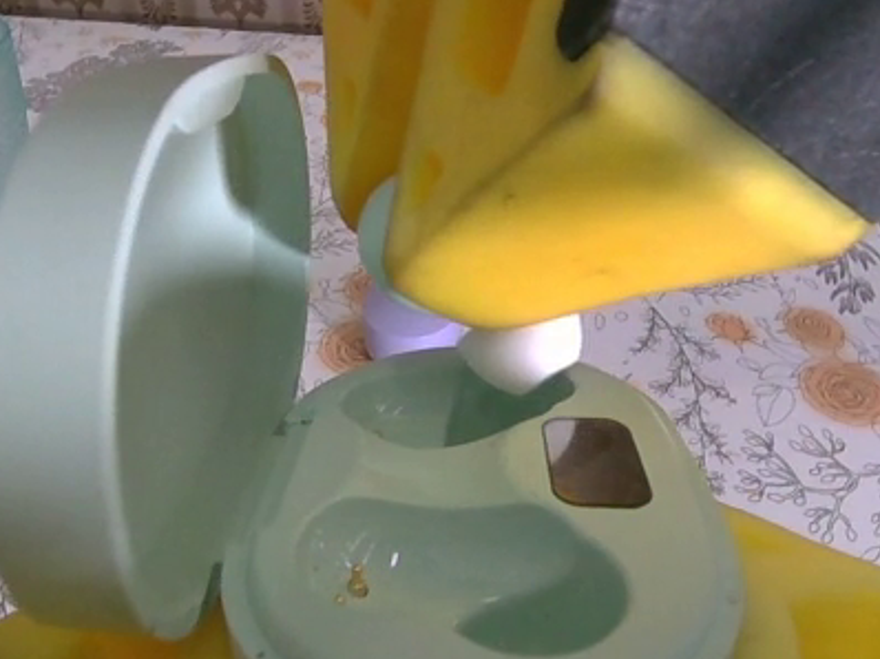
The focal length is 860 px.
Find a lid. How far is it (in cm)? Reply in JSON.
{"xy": [74, 494], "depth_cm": 4.6}
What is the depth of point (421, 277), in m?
0.08
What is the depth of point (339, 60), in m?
0.09
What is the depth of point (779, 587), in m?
0.07
